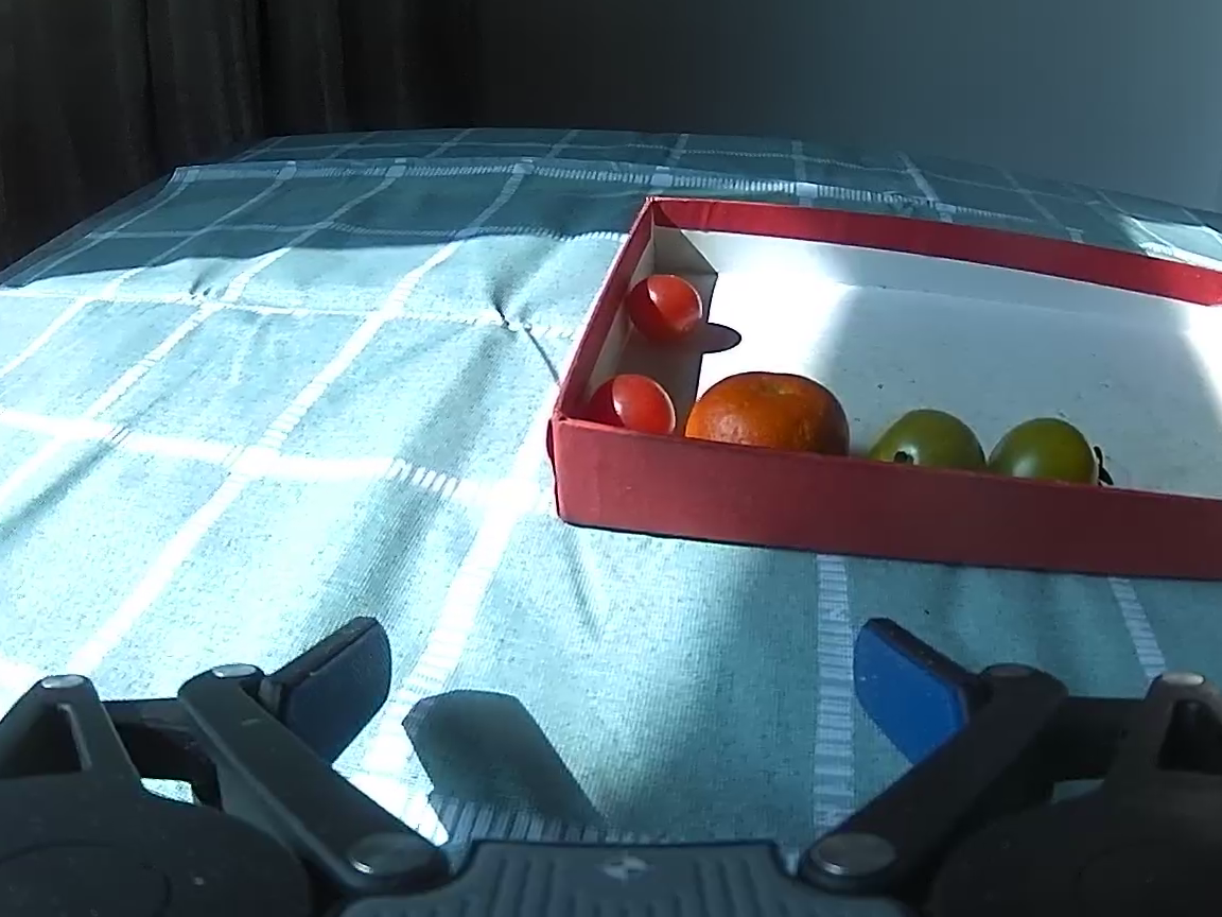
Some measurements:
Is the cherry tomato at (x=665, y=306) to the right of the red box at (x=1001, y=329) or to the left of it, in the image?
Left.
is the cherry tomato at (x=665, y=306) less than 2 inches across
Yes.
